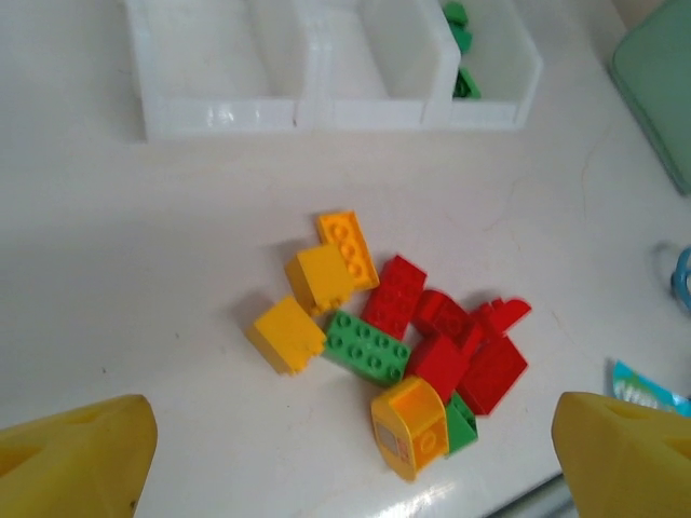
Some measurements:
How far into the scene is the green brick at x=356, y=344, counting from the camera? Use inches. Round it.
12in
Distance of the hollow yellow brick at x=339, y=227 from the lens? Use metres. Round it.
0.33m
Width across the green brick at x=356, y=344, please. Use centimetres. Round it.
3cm
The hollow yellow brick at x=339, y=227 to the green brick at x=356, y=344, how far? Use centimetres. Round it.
9cm
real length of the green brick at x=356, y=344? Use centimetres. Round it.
6cm
